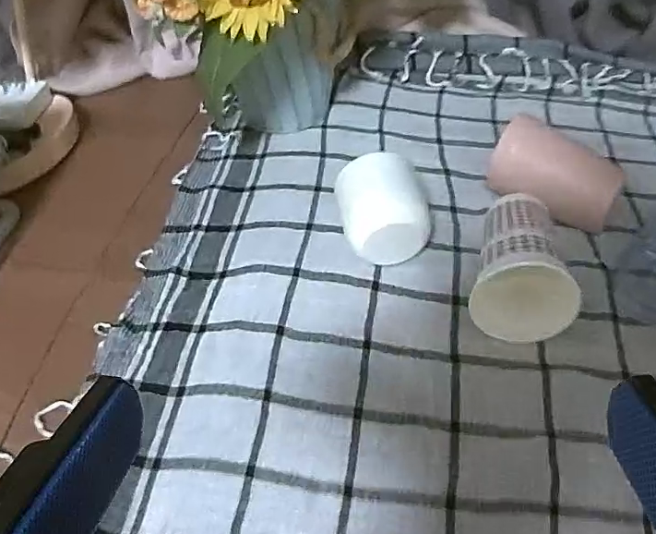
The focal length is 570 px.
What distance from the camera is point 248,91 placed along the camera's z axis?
0.544 meters

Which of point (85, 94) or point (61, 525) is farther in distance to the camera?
point (85, 94)

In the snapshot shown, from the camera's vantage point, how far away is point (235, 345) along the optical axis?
15.29 inches

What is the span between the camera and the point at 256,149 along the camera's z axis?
0.559 metres

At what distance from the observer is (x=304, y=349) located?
1.256 feet

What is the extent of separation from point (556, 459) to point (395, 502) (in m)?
0.100

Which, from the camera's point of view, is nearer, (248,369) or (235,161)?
(248,369)

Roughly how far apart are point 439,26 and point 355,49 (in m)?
0.107

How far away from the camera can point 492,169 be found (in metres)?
0.447

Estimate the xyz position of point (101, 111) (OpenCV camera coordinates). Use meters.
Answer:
(-0.288, -0.189, 0.657)

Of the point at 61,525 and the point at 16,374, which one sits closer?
the point at 61,525

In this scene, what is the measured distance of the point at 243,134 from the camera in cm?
58.0

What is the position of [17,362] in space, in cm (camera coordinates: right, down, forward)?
(-24.2, 7.8, 39.0)

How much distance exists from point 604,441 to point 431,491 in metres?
0.113

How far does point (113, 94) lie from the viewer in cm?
68.9

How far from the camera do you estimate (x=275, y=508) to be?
304 mm

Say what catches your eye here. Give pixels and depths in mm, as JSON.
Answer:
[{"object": "checked cloth", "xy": [381, 451], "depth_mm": 326}, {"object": "desk", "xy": [48, 275], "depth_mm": 457}, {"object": "pink cup", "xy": [553, 173], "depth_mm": 419}, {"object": "patterned paper cup", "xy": [520, 271], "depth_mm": 338}, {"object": "white cup", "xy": [383, 208], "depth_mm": 399}, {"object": "sunflower vase", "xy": [283, 73], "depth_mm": 519}]

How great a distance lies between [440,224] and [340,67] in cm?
27.8
